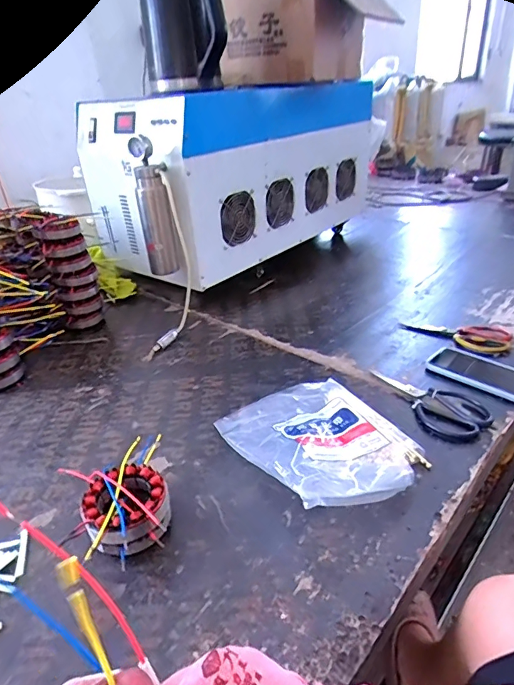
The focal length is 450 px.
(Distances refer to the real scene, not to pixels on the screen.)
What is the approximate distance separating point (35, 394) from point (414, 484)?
0.612 metres

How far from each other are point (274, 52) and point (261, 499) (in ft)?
3.062

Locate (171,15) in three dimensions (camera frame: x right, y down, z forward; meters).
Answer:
(-0.162, -0.617, 0.851)

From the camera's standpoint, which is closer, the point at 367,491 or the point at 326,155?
the point at 367,491

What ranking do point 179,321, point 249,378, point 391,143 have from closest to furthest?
1. point 249,378
2. point 179,321
3. point 391,143

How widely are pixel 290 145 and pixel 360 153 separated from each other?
0.362 meters

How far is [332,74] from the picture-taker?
1.033 meters

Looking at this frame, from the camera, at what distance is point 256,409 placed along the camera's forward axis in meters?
0.673

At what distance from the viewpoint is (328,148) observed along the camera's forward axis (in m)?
1.152

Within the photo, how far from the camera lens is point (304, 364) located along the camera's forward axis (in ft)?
2.583

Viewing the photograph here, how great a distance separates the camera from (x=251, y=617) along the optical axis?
0.415 m

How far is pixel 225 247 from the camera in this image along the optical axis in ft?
3.298

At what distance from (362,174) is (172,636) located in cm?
136.2

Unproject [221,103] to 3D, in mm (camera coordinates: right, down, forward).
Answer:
(-84, -570, 1070)

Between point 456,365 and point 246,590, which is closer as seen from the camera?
point 246,590

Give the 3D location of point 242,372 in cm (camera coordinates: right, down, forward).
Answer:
(-2.5, 5.1, 77.2)

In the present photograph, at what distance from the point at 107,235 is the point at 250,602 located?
0.930 m

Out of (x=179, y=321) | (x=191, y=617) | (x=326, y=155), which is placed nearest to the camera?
(x=191, y=617)

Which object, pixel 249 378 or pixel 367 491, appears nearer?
pixel 367 491

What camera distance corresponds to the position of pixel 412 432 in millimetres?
619

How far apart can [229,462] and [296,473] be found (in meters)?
0.137

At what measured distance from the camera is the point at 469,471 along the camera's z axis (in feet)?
1.806

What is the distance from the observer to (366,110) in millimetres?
1244
